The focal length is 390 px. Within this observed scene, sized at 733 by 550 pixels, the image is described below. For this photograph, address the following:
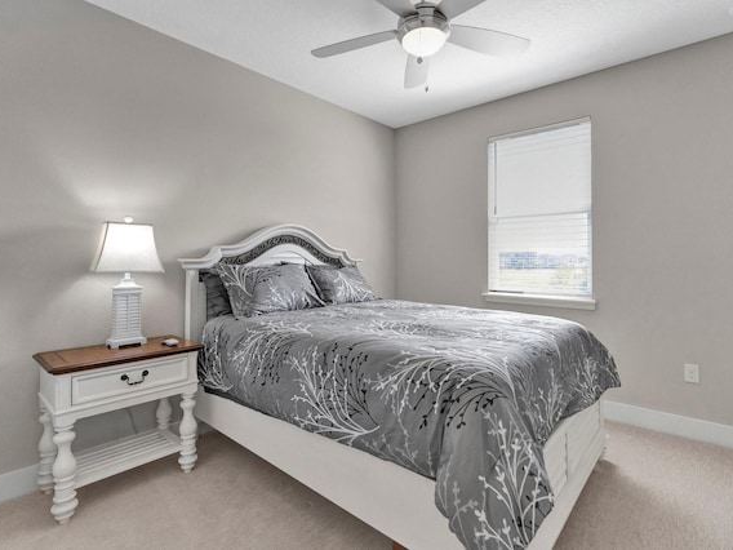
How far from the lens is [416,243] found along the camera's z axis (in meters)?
4.16

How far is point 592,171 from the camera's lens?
3.00m

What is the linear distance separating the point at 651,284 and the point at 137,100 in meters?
3.61

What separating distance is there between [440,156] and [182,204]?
2464mm

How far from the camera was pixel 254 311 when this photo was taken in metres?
2.44

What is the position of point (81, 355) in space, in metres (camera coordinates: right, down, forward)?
(-1.40, 0.40, 1.96)

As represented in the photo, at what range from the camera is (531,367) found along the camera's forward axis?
1479 millimetres

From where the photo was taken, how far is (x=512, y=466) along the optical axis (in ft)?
3.63

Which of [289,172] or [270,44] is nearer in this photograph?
[270,44]

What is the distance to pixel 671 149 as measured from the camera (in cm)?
266

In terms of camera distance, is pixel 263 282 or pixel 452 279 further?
pixel 452 279

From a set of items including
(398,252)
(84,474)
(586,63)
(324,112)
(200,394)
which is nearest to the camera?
(84,474)

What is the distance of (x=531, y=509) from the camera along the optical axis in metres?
1.09

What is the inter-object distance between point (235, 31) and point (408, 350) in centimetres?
231

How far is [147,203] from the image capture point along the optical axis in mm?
2485

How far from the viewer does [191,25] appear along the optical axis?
2.45m

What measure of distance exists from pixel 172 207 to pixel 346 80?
5.53 ft

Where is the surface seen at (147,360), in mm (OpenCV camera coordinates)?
(-1105, 434, 2012)

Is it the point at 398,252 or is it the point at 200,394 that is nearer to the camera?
the point at 200,394

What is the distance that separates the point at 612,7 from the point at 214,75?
2543mm

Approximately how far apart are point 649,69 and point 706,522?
2783 millimetres

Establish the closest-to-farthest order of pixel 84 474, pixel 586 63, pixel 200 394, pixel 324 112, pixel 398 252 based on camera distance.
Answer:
pixel 84 474 < pixel 200 394 < pixel 586 63 < pixel 324 112 < pixel 398 252

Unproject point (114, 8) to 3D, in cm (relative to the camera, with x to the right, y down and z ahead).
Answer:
(-145, -153, 229)
